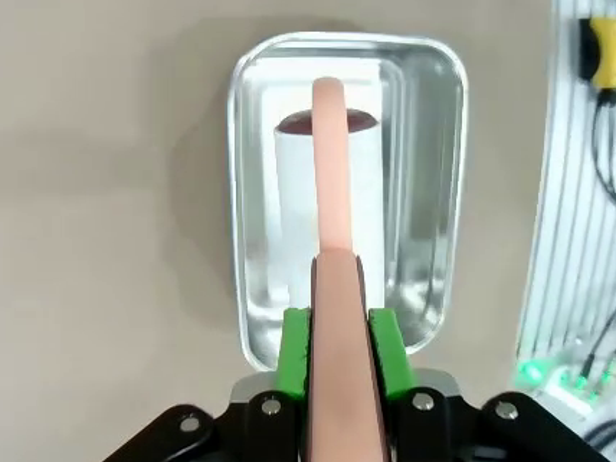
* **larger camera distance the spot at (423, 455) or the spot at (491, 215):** The spot at (491, 215)
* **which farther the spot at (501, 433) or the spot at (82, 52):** The spot at (82, 52)
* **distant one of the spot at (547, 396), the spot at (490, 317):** The spot at (547, 396)
